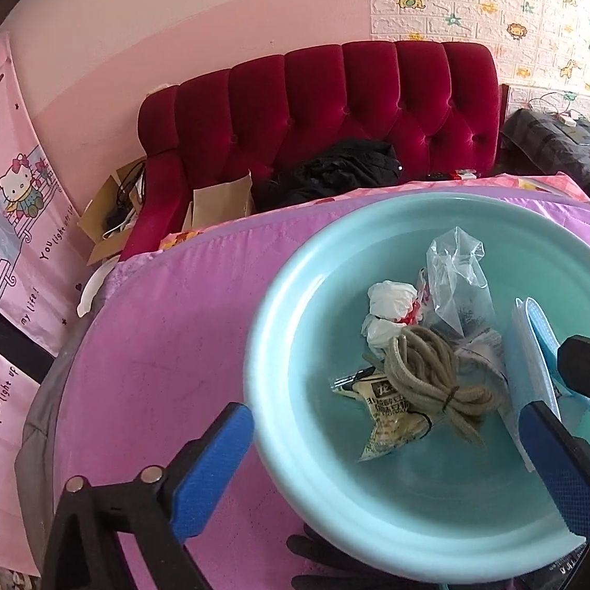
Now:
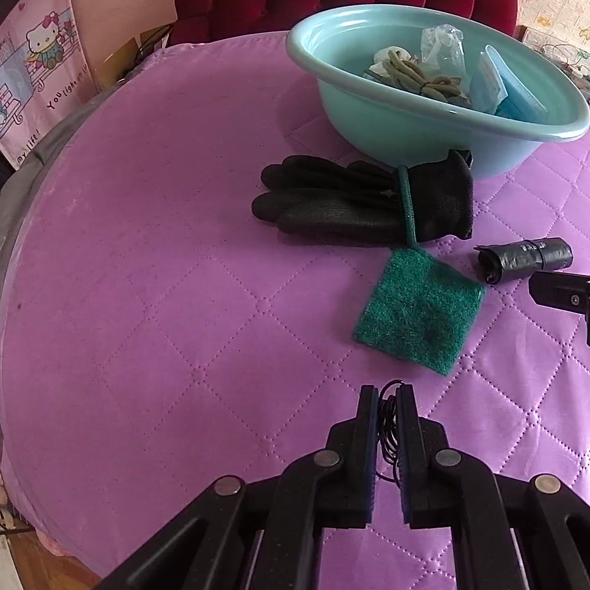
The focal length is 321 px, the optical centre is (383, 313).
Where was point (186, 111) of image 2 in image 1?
[169, 410]
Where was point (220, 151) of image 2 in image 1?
[229, 492]
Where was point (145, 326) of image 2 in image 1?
out of view
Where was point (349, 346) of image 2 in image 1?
out of view
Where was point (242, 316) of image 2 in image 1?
out of view
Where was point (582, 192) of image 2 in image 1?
out of view
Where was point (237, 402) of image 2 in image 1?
out of view
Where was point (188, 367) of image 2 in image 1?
out of view
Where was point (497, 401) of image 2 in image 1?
out of view
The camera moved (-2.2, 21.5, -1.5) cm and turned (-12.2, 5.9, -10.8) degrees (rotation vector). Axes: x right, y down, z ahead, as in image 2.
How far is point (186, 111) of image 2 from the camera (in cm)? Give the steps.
Same point in image 1: (169, 410)
Lens distortion: too large to triangulate
Depth: about 24.4 cm
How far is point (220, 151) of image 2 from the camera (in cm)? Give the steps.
Same point in image 1: (229, 492)
Lens distortion: too large to triangulate
Depth: about 23.1 cm
